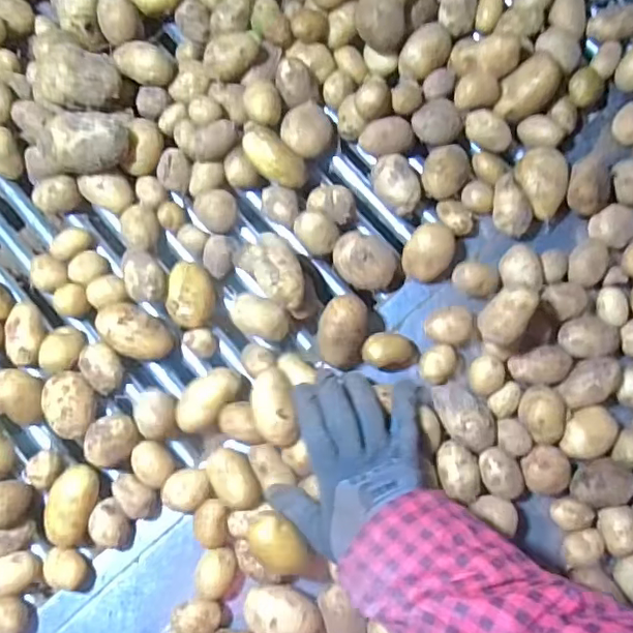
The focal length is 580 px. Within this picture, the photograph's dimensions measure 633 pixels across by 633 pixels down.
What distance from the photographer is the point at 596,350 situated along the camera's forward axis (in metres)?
0.552

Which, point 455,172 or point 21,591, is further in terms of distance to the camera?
point 455,172

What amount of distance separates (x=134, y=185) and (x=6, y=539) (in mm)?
350

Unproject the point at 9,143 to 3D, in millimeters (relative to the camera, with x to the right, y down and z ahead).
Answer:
(-306, -173, 582)

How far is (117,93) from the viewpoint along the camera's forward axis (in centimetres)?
56.8

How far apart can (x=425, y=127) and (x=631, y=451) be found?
1.197ft

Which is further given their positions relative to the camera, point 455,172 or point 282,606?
point 455,172

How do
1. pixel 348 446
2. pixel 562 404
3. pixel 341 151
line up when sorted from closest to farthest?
pixel 348 446 → pixel 562 404 → pixel 341 151

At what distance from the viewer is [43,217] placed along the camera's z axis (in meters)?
0.602

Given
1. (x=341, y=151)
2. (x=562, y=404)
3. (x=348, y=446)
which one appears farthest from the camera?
(x=341, y=151)

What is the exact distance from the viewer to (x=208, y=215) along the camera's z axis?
1.884 feet

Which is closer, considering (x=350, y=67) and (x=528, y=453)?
(x=528, y=453)

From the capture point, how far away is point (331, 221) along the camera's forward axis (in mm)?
570

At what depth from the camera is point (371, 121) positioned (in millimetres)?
581

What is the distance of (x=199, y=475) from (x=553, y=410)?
328mm

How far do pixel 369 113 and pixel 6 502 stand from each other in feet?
1.597

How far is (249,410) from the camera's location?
1.683 feet

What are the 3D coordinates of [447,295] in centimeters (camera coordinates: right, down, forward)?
(13.1, -2.1, 58.4)

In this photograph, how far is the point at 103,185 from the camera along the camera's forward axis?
1.892 ft

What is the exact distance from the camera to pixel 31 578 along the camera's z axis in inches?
20.37

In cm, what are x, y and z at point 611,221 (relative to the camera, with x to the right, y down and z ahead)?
(29.2, -9.4, 57.6)

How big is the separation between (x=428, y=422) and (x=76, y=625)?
36.5 centimetres

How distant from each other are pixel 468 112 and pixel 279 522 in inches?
17.10
